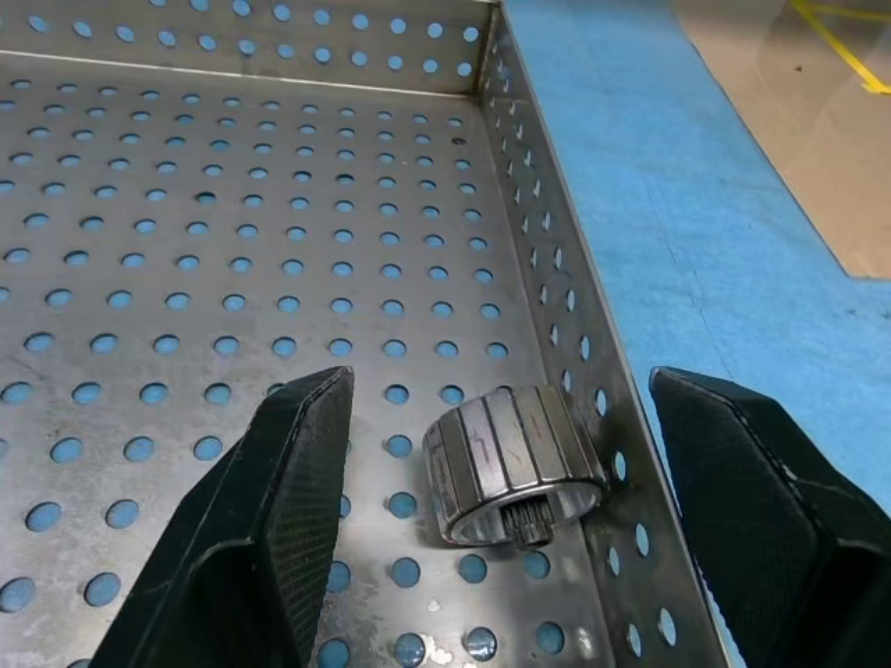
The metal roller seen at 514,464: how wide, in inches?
1.3in

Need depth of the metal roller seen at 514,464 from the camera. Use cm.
10.5cm

